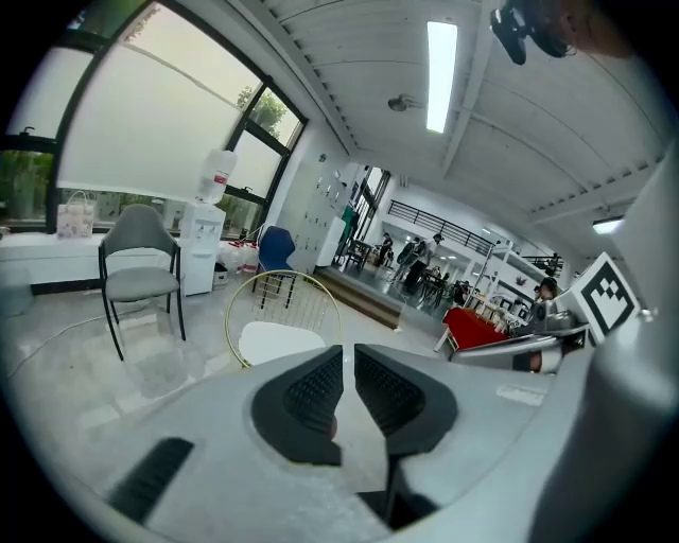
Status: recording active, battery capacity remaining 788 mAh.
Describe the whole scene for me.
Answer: This is a wide, fisheye view of a bright indoor space with large windows on the left, a few chairs and a water dispenser. Further back are some steps, a railing and several people near tables. A gripper with black fingers fills the lower part of the view.
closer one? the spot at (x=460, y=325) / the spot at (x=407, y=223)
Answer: The spot at (x=460, y=325).
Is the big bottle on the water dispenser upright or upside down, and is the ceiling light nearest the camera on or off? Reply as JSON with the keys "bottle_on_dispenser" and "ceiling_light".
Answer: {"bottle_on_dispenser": "upside down", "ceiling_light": "on"}
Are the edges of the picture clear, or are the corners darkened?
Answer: The corners are dark.
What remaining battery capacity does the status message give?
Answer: 788 mAh
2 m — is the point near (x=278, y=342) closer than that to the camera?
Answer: Yes.
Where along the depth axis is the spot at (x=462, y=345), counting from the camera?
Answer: 1.40 m.
